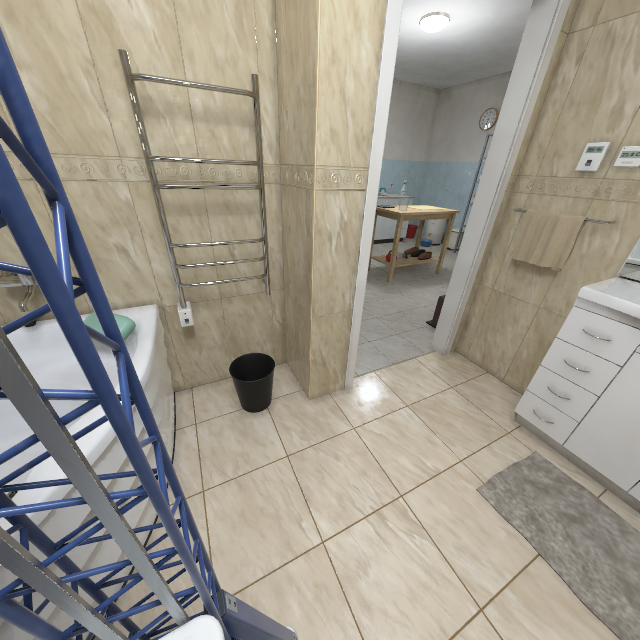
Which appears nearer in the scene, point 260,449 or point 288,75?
point 288,75

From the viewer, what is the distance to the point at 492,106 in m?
4.337

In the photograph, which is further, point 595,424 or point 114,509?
point 595,424

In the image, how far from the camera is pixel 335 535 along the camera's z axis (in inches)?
42.65

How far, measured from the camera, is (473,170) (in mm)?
4798

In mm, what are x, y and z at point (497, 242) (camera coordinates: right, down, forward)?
(1185, -517, 1781)

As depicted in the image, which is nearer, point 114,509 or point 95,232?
point 114,509

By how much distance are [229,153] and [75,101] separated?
0.551m

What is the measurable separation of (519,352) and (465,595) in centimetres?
140.1

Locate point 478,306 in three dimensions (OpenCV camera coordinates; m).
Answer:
(1.181, -0.101, 1.987)

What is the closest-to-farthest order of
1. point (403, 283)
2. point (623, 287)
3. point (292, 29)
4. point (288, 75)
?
point (292, 29) → point (288, 75) → point (623, 287) → point (403, 283)

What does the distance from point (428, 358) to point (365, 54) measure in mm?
1867

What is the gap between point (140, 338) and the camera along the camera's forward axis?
1.143m

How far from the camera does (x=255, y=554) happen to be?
3.345ft

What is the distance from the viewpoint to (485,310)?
1.944 m

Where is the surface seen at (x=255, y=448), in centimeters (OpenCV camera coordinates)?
(-33.9, 67.5, 140.1)

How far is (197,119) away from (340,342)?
4.179ft

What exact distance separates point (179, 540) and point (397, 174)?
250.23 inches

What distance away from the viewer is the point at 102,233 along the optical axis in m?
1.193

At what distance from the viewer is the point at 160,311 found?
145.5cm

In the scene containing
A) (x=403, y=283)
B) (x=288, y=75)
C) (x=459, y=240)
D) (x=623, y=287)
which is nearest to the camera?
(x=288, y=75)

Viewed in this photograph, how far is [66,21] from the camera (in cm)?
89.6

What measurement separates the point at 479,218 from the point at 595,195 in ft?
1.688
